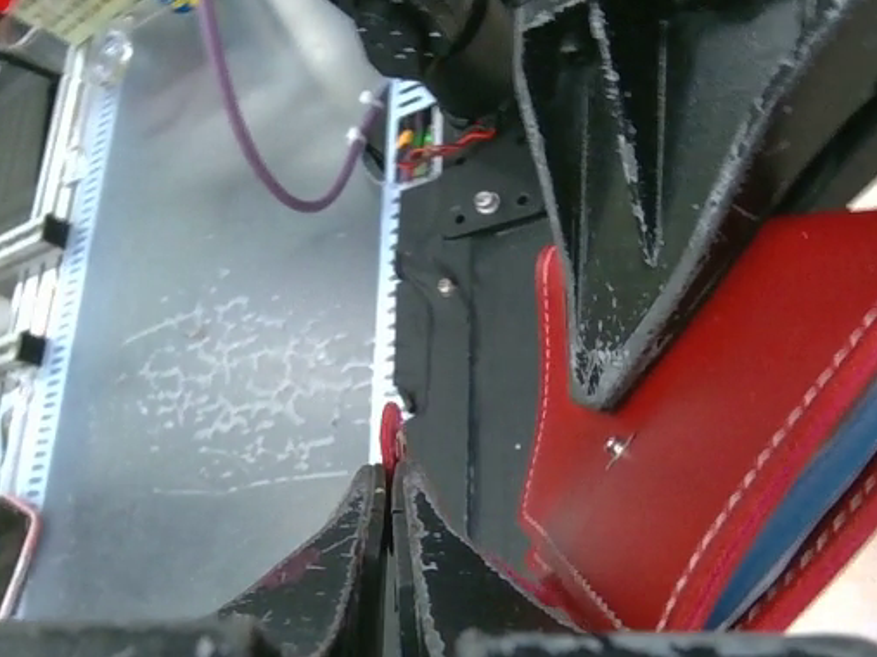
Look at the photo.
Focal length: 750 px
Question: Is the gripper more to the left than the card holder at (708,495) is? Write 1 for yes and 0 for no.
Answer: 1

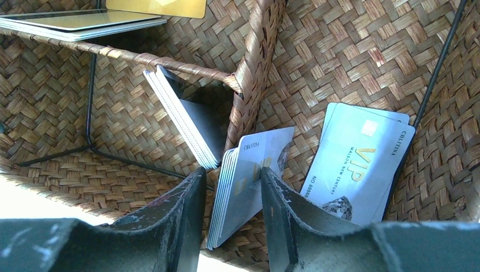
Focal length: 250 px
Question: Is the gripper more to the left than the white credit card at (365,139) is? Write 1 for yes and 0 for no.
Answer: 1

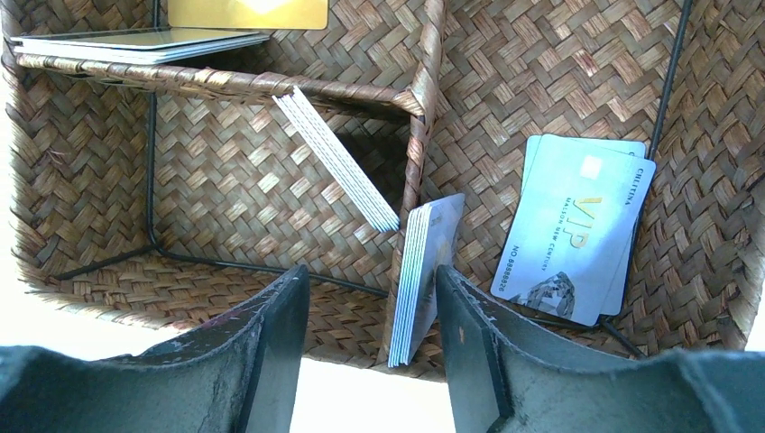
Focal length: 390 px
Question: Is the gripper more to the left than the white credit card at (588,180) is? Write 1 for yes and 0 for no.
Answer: 1

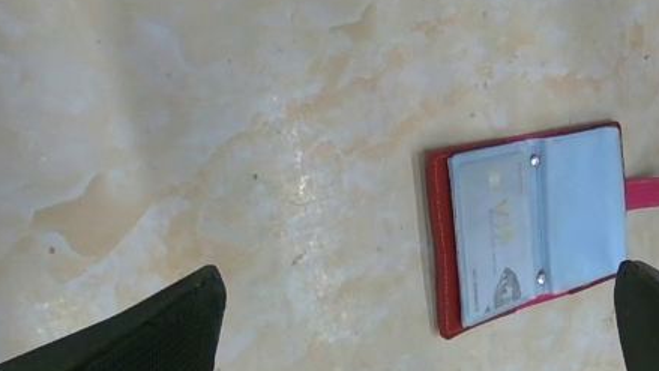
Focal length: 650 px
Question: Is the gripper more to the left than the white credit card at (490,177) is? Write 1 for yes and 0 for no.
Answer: 1

